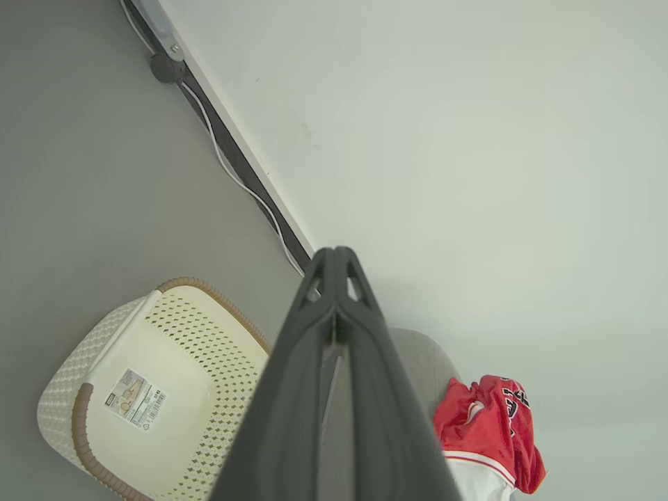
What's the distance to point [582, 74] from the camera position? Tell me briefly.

Measured from the camera, point [582, 74] is 0.469 m away.

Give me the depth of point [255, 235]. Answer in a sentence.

As far as I can tell, point [255, 235] is 0.696 m from the camera.

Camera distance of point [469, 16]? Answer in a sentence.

Relative to the camera, point [469, 16] sits at a depth of 0.455 m.

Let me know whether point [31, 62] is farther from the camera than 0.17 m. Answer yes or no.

Yes

